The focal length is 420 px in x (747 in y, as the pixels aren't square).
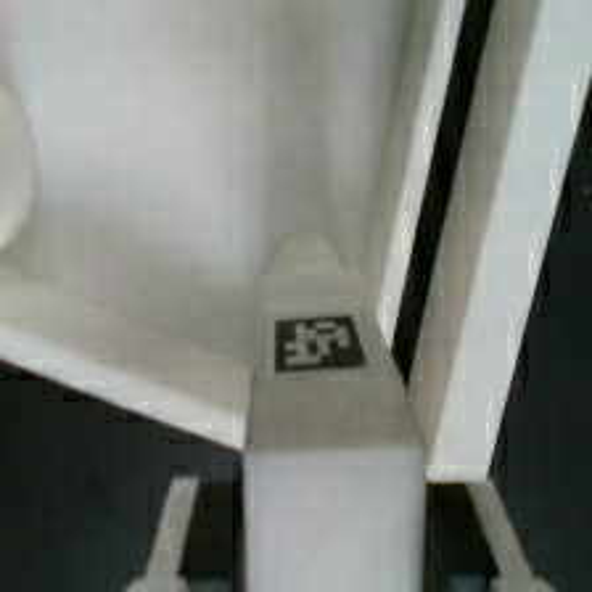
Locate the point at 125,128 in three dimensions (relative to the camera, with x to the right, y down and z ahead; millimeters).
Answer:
(-61, -32, 145)

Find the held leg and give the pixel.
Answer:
[329,437]

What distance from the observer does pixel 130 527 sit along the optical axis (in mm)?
174

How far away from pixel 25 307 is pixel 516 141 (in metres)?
0.160

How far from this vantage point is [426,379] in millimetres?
155

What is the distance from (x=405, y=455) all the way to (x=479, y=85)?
4.45 inches

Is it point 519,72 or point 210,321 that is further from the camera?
point 210,321

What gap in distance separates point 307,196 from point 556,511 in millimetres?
135

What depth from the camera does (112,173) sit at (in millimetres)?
148

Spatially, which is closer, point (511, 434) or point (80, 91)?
point (80, 91)

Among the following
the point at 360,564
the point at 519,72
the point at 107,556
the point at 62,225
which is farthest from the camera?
the point at 107,556

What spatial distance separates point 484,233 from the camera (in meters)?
0.134

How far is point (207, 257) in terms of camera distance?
155mm

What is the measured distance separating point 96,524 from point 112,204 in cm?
7.7

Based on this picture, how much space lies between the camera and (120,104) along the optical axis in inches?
5.67

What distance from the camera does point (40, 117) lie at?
5.64 inches

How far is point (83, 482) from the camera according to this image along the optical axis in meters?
0.169

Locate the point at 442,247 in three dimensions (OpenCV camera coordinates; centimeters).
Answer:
(5.4, -0.9, 15.8)
